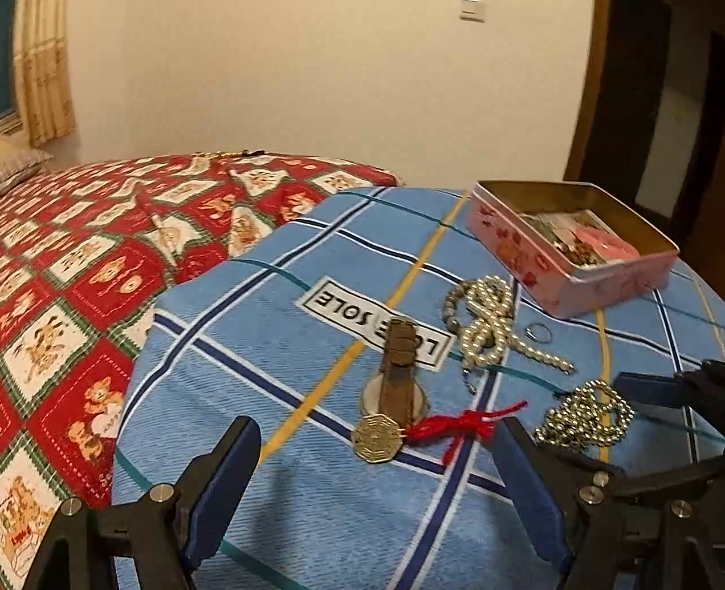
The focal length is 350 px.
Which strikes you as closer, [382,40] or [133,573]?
[133,573]

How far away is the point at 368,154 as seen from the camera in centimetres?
140.6

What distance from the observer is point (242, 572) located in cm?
9.4

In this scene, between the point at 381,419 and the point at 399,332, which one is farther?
the point at 399,332

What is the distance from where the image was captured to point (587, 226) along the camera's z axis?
0.36 metres

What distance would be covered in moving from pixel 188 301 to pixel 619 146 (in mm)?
3141

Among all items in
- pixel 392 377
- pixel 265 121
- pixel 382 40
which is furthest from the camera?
pixel 265 121

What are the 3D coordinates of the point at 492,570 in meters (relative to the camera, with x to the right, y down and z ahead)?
(0.052, 0.108, 0.100)

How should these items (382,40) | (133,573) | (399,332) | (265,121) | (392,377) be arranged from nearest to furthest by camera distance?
(133,573), (392,377), (399,332), (382,40), (265,121)

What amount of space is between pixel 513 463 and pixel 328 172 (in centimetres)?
46.8

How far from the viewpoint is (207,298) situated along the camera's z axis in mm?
204

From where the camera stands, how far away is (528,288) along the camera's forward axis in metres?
0.26

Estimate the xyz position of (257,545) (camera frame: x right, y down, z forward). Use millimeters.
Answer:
(-41, 94, 105)

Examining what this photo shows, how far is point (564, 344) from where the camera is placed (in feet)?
0.70

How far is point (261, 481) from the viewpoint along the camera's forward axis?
128 mm

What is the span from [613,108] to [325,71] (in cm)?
228.5

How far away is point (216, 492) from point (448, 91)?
139.7 cm

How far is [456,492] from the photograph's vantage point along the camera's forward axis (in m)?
0.13

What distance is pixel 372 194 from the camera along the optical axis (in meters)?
0.36

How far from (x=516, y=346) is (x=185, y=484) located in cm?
19.5

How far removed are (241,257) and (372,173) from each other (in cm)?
35.7

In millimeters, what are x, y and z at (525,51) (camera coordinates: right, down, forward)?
(570, -901, 941)

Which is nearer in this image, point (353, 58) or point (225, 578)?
point (225, 578)
